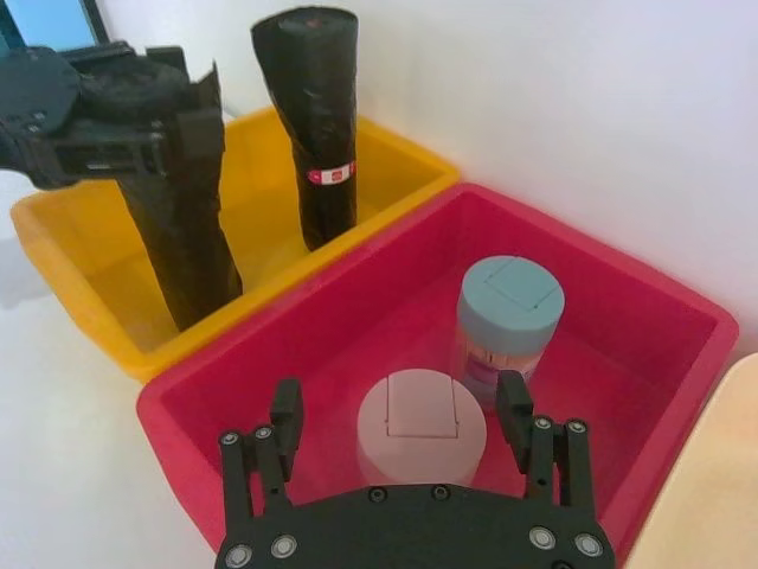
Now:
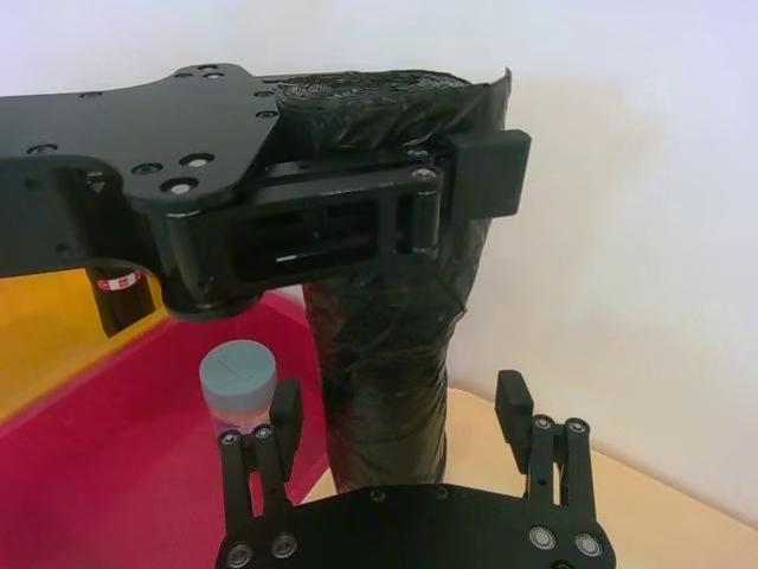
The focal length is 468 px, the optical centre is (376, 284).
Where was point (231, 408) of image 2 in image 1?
[505, 345]
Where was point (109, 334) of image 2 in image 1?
[309, 242]
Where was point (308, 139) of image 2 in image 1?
on the gripper
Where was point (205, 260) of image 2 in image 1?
on the gripper
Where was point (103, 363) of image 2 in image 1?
[329, 271]
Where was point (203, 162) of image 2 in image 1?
on the gripper
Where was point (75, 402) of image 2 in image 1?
[300, 316]
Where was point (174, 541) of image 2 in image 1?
hidden
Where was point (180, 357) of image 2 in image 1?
[402, 274]
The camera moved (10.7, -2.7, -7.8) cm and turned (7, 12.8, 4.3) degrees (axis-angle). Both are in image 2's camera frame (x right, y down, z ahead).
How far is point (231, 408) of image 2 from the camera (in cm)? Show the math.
In image 1: (505, 345)
Lens distortion: small
With the camera's turn undone = (505, 345) rotated by (-7, -12.8, -4.3) degrees = (405, 395)
Disparity in x = 405 - 231 = 174 px
Pixels from centre = 405 - 376 = 29 px
Depth = (focal length × move right - pixels from centre × move ahead) / disparity = (468 × 10.7 - 29 × (-7.8)) / 174 = (5007.6 - (-226.2)) / 174 = 5233.8 / 174 = 30.1 cm
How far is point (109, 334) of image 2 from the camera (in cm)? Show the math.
In image 1: (309, 242)
Lens distortion: small
With the camera's turn undone = (309, 242) rotated by (-7, -12.8, -4.3) degrees = (196, 308)
Disparity in x = 196 - 109 = 87 px
Pixels from centre = 196 - 376 = -180 px
Depth = (focal length × move right - pixels from centre × move ahead) / disparity = (468 × 10.7 - (-180) × (-7.8)) / 87 = (5007.6 - 1404) / 87 = 3603.6 / 87 = 41.4 cm
